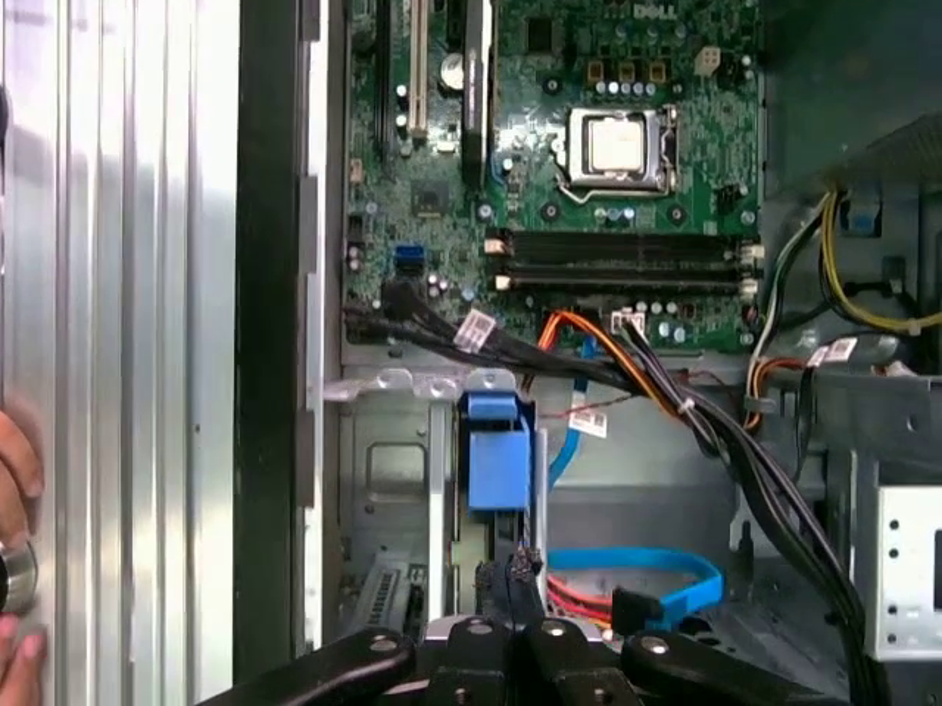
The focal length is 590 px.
**Question:** How wide is the blue bracket at (498,452) from the gripper's point of view?
A) 0.9 inches
B) 2.1 inches
C) 1.3 inches
**Answer:** A

**Question:** What's the depth to the blue bracket at (498,452)?
A) 4.2 inches
B) 8.0 inches
**Answer:** B

**Question:** Measure the blue bracket at (498,452) for me, longest side.
A) 0.9 inches
B) 2.8 inches
C) 1.6 inches
**Answer:** C

